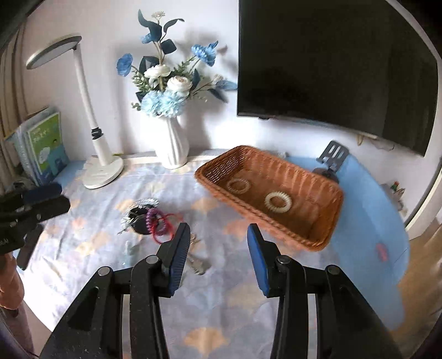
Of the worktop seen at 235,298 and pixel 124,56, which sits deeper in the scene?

Pixel 124,56, I'd say.

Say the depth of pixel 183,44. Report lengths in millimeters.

About 332 mm.

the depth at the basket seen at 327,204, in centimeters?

It's 32.1 cm away.

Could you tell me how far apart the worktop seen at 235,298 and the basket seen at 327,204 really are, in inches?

Roughly 10.7 in in a straight line.

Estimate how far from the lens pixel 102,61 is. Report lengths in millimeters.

333 mm.

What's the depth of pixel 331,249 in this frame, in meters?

The depth is 0.265 m.

